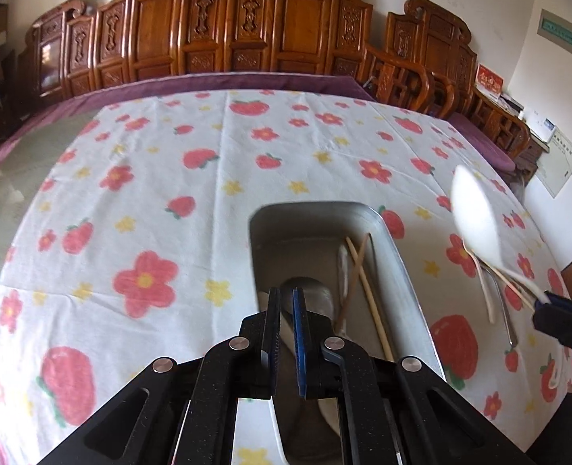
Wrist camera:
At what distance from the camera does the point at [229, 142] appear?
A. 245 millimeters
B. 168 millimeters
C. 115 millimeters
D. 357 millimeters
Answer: D
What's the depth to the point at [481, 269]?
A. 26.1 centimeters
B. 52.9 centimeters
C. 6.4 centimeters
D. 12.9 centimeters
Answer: A
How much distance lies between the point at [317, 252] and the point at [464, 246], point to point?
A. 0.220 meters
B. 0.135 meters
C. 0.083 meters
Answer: A
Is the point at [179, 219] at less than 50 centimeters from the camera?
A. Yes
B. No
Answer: A
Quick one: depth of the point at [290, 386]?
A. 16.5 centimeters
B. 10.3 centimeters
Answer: A
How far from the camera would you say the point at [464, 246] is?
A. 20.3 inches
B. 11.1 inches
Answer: B
